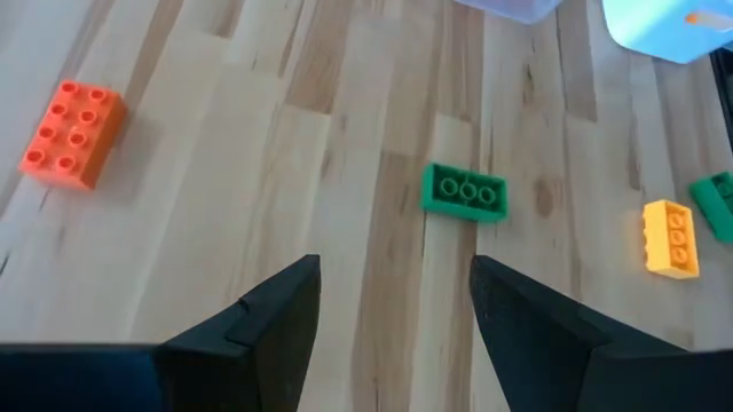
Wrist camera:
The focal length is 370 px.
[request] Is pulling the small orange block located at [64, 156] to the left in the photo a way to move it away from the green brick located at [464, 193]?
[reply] yes
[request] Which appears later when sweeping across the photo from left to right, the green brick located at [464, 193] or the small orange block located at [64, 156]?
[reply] the green brick
